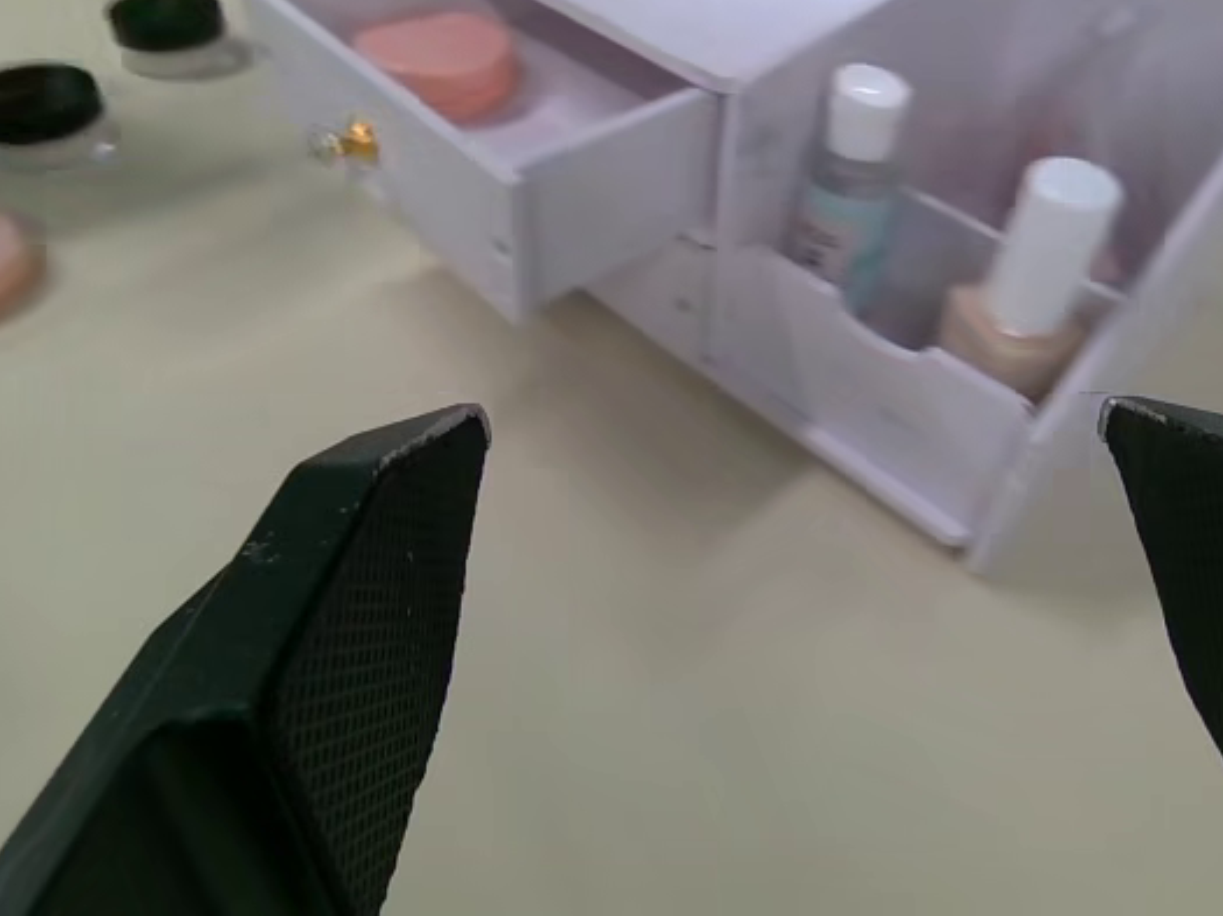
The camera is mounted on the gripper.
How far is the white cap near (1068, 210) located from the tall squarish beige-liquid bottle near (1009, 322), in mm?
approx 37 millimetres
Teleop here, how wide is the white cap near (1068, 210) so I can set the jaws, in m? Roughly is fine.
That'd be about 0.02 metres.
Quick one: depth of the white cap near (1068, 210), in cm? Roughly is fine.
The depth is 23 centimetres.
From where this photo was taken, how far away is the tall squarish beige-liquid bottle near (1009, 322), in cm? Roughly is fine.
Somewhere near 25 centimetres.
